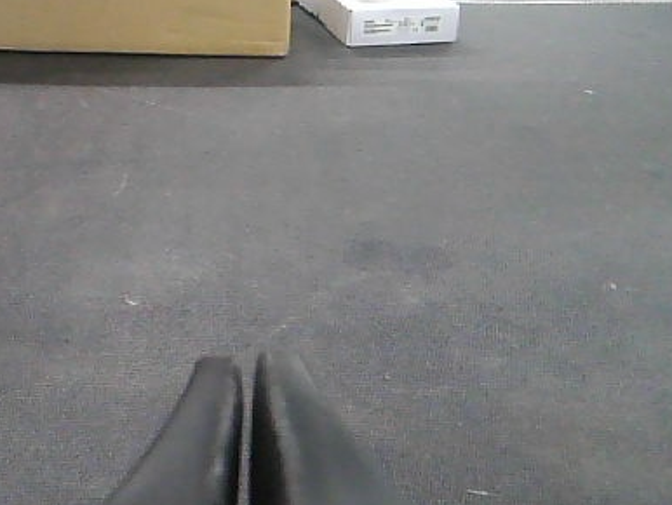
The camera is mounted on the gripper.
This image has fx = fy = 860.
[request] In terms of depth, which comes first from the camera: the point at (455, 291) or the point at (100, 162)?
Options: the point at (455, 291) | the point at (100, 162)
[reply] the point at (455, 291)
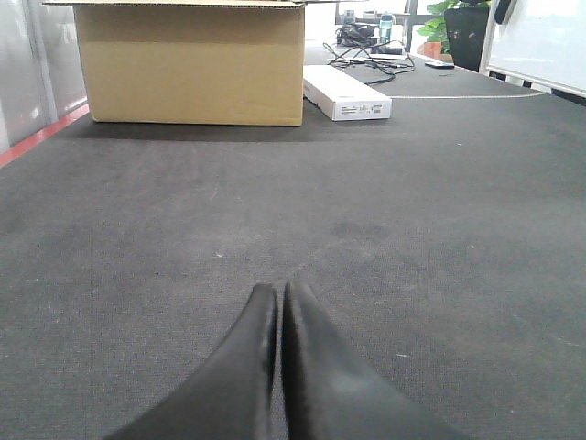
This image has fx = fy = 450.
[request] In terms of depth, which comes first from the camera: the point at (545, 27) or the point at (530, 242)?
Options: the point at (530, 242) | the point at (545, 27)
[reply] the point at (530, 242)
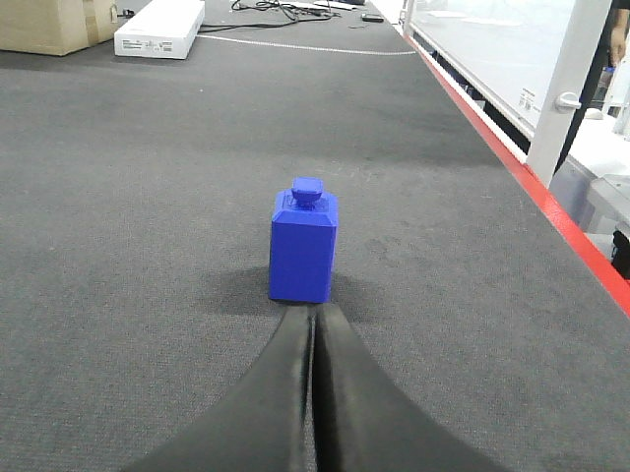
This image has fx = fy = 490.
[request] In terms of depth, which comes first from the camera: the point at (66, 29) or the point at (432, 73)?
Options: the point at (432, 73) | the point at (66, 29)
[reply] the point at (66, 29)
